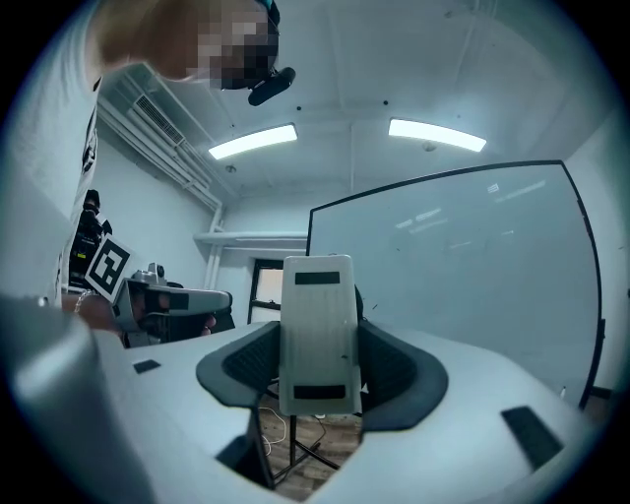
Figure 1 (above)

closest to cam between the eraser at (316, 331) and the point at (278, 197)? The eraser at (316, 331).
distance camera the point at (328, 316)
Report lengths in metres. 0.09 m.
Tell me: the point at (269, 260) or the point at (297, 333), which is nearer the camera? The point at (297, 333).
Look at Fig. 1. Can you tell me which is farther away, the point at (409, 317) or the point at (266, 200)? The point at (266, 200).
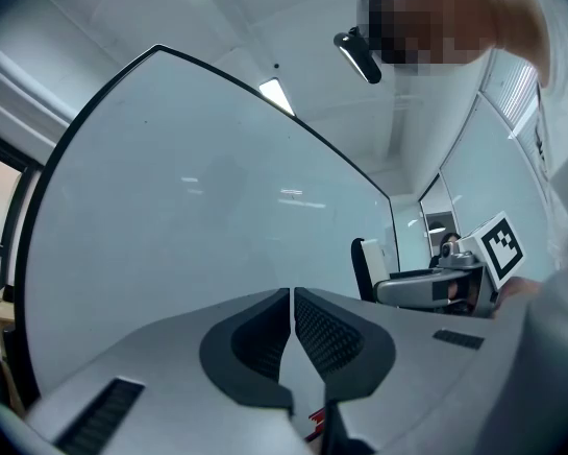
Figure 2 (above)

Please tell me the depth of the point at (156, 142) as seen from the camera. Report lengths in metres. 0.18 m.
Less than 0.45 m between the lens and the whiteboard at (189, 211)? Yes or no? Yes.
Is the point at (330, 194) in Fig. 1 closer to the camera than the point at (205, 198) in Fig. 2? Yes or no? No.
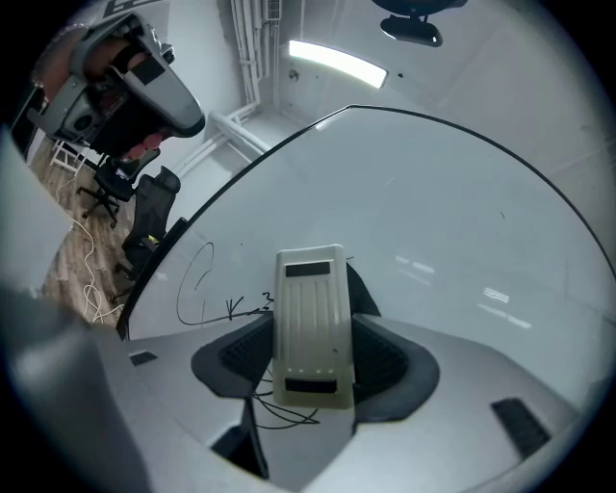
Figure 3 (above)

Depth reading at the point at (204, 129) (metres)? 1.78 m.
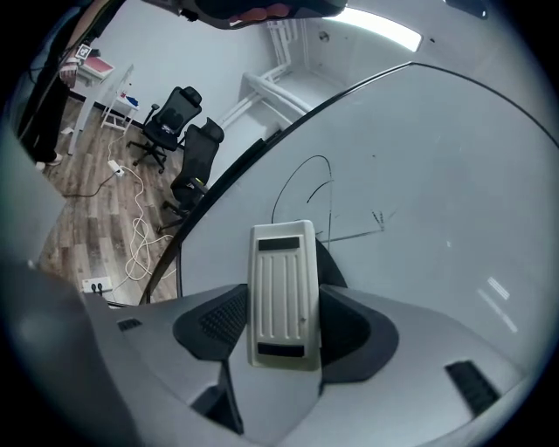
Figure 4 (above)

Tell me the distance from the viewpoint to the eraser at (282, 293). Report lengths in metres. 0.08 m.
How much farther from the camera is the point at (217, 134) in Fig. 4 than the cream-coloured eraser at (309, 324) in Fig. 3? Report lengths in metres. 1.02 m.
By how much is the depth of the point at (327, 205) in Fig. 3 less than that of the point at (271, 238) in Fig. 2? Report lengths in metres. 0.11 m.
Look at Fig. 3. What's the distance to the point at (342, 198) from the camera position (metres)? 0.17 m.
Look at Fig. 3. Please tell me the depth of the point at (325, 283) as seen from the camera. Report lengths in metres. 0.10 m.
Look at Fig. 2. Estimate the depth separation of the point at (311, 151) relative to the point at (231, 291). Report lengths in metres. 0.19 m.
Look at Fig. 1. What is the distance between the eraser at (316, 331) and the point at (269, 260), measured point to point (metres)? 3.02 m.
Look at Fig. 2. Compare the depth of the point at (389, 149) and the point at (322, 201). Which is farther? The point at (389, 149).
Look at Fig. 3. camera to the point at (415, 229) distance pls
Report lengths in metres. 0.13 m.
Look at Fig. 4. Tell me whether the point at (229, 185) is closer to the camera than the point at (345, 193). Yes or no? No.
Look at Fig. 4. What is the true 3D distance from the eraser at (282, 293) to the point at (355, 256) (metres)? 0.07 m.
